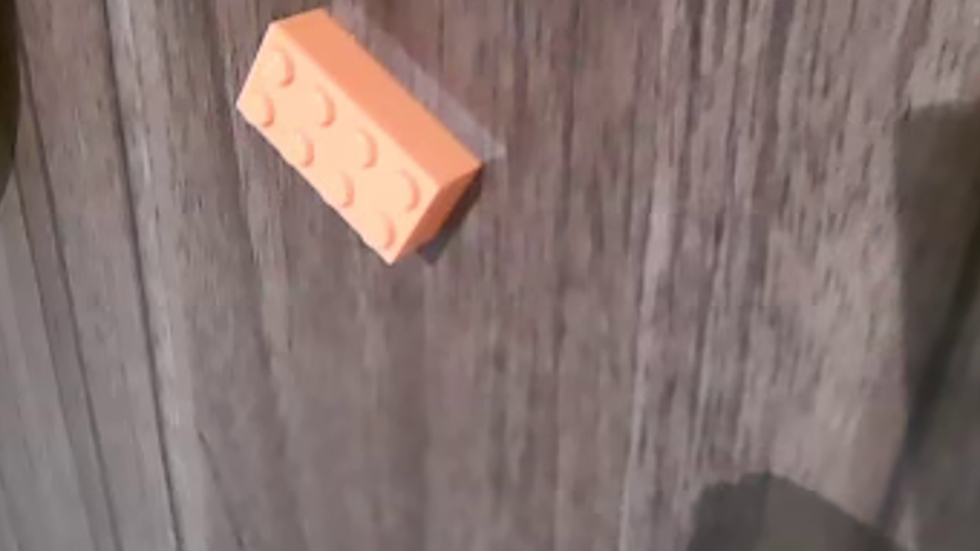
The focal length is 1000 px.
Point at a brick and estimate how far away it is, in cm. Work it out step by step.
Location: (361, 137)
Opposite edges: (306, 178), (401, 82)
Size in the image = √((401 - 306)² + (178 - 82)²) = 135 px
Actual size ≈ 2.0 cm
Depth = focal length × actual size / size in the image = 1000 × 2.0 / 135 = 14.8 cm
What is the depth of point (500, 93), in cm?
13.5
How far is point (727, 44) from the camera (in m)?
0.11
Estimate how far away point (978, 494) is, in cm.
11.4
